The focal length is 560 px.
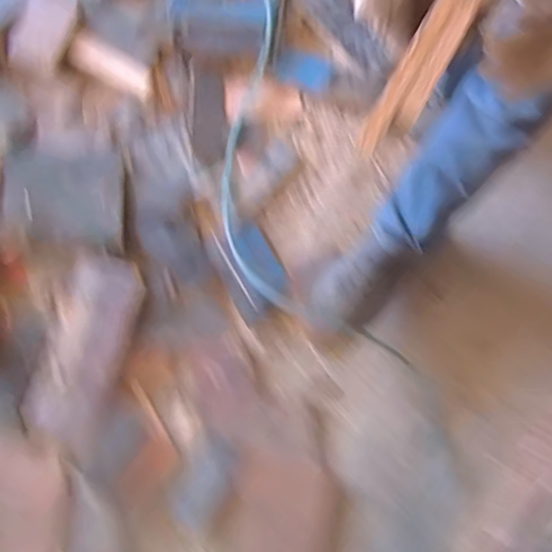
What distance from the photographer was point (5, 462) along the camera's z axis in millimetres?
1009

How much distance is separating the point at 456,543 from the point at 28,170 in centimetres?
98.0

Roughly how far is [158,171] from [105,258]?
0.195m

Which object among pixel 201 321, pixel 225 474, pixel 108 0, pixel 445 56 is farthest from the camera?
pixel 108 0

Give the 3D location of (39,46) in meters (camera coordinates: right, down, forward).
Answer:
(-0.475, -0.462, 1.120)

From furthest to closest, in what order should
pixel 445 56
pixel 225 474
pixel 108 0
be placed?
pixel 108 0 > pixel 225 474 > pixel 445 56

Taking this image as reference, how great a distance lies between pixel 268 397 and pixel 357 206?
0.387 metres

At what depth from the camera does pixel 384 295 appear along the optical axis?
0.951 meters

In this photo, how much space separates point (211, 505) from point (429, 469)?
0.367 metres

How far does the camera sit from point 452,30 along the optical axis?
0.355 metres

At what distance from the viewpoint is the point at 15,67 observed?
3.647ft

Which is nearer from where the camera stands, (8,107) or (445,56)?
(445,56)

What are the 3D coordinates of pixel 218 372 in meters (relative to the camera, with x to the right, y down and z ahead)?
(-0.102, 0.171, 1.021)

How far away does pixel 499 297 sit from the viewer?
3.277ft

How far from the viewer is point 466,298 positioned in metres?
1.009

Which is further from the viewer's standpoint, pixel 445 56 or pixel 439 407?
pixel 439 407

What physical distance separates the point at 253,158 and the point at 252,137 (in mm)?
50

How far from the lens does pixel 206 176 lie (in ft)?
3.567

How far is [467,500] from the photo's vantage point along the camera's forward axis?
92.4cm

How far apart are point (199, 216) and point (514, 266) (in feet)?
1.933

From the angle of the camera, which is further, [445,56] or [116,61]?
[116,61]

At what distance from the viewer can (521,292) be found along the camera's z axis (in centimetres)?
99.1

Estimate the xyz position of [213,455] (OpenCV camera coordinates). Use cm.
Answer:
(-10.2, 29.5, 95.3)
